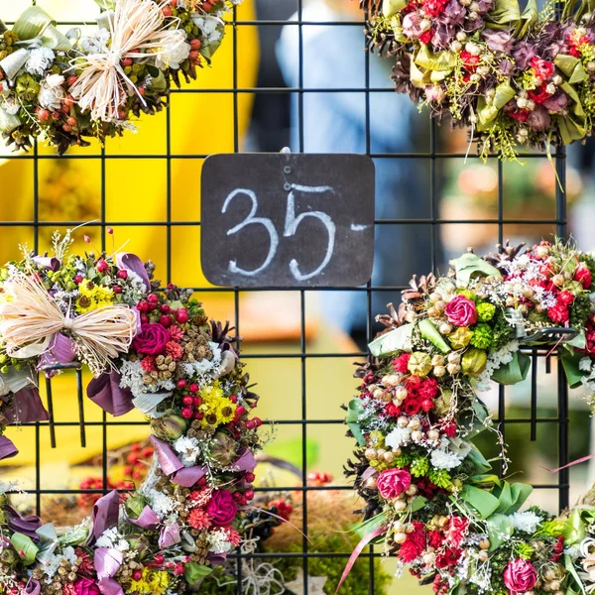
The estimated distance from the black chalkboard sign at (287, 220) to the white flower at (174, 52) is 174 millimetres.
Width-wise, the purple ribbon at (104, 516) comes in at 21 millimetres.
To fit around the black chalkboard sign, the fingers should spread 143 millimetres.
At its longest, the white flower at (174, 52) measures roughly 34 millimetres.
